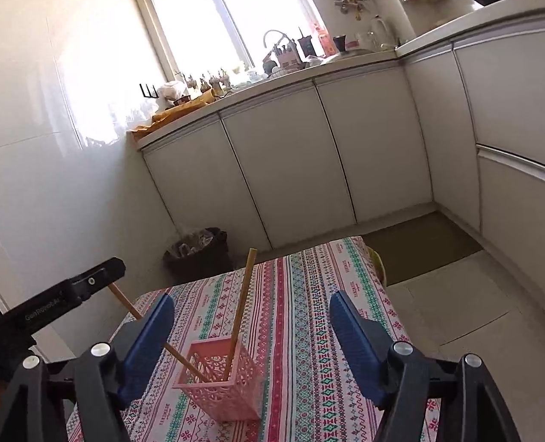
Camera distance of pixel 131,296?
29.5 inches or so.
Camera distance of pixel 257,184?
42.4 inches or so.
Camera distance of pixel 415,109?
35.8 inches or so.
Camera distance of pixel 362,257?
20.1 inches or so.
